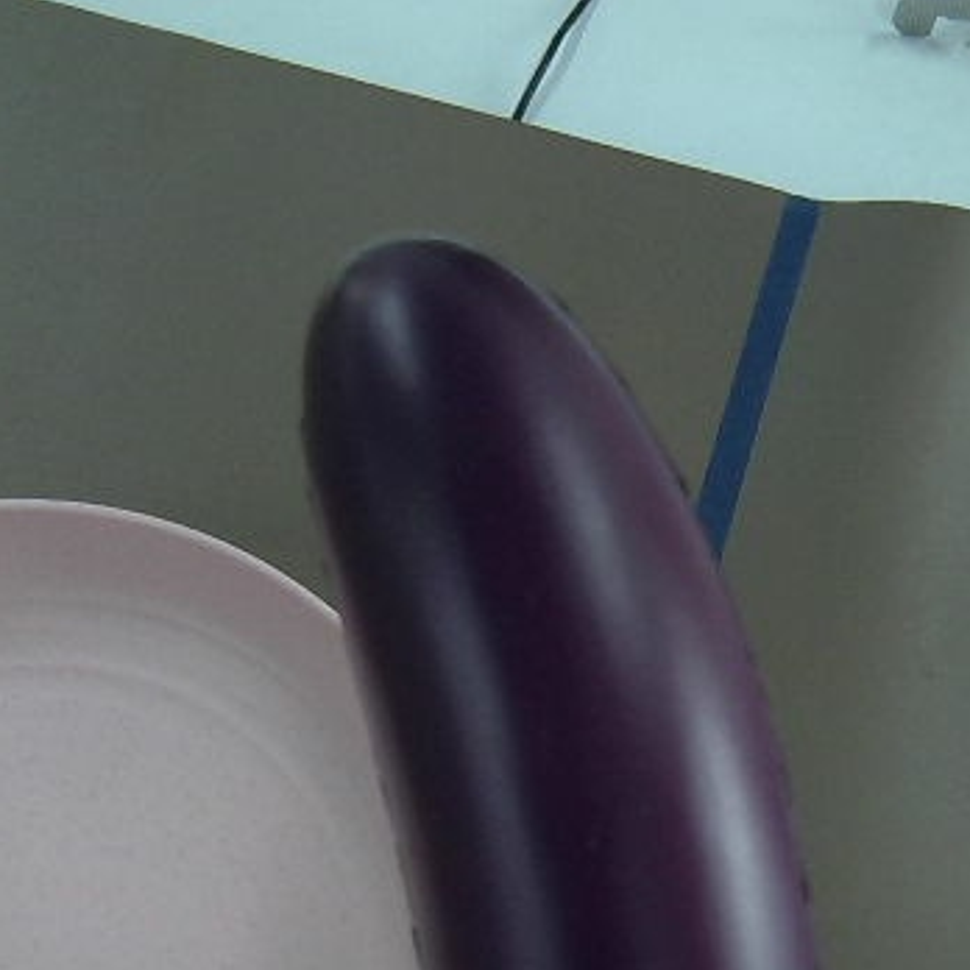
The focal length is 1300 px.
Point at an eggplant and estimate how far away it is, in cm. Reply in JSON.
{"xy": [567, 712], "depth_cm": 8.8}
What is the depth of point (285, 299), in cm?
35.2
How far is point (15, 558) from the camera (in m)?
0.306
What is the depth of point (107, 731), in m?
0.306
